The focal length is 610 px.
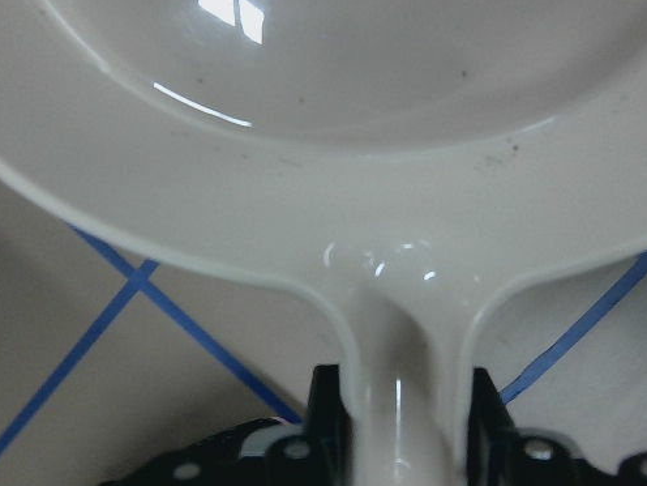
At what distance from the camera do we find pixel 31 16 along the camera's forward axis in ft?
0.538

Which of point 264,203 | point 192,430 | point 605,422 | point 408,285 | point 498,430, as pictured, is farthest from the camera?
point 192,430

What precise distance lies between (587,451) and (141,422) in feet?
1.027

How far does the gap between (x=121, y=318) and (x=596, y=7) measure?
1.192 ft

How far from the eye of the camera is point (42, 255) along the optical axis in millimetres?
438

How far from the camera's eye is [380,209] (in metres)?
0.164

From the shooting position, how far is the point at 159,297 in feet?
1.408

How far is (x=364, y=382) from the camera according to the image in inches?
5.31

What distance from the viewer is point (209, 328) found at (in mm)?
427

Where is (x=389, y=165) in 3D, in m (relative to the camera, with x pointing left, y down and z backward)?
(-0.020, -0.023, -0.180)

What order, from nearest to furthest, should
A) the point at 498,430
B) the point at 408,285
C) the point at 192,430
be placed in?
the point at 498,430 → the point at 408,285 → the point at 192,430

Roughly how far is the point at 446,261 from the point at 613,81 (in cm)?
8.0

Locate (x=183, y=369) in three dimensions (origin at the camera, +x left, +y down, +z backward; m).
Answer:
(0.099, 0.089, -0.435)

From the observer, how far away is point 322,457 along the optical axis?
0.111 meters

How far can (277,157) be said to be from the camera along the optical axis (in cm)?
18.0

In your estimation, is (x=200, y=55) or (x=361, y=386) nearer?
(x=361, y=386)

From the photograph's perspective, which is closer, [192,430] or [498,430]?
[498,430]

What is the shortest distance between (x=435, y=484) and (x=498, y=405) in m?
0.023

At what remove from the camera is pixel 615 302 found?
379 millimetres

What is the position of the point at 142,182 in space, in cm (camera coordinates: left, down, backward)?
(4.4, -1.5, -15.3)

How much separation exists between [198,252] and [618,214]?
98 millimetres

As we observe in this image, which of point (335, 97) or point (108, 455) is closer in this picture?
point (335, 97)

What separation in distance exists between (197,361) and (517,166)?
31.6 centimetres
